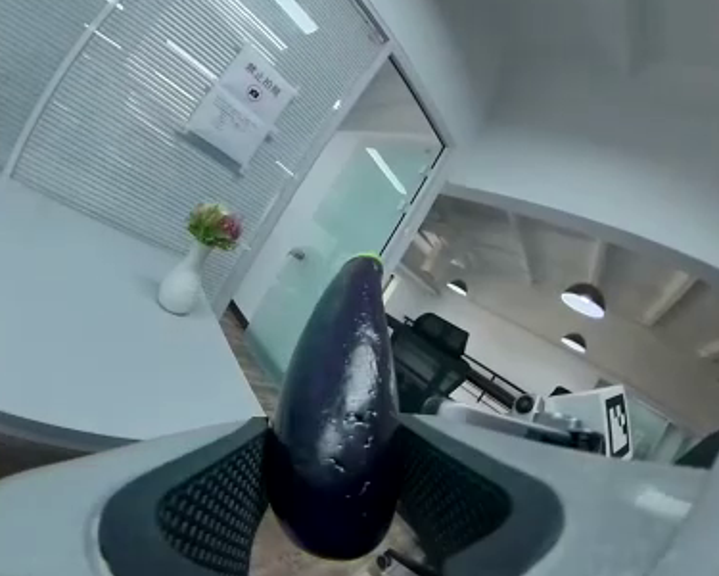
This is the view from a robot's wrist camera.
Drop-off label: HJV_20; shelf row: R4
### I want to know how far the eggplant at pixel (x=338, y=394) is from the spot at pixel (x=367, y=62). I need it in inches. Leave out the unit.
73.0

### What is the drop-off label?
The drop-off label is HJV_20.

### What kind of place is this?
An indoor office

### I'd like to know the distance between the spot at pixel (x=518, y=267) and the spot at pixel (x=466, y=254). I need it in inches. Leave out the unit.
39.9

### Out of the eggplant at pixel (x=338, y=394) and the spot at pixel (x=171, y=354), which is closer in?
eggplant at pixel (x=338, y=394)

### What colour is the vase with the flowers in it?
White

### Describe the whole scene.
A gripper with two dark textured pads is holding a shiny dark purple eggplant in an office, and the view is tilted. To the left, a vase of flowers stands on a white surface in front of a glass wall with blinds and a posted sign. Behind are a glass door, a black chair and round hanging lamps.

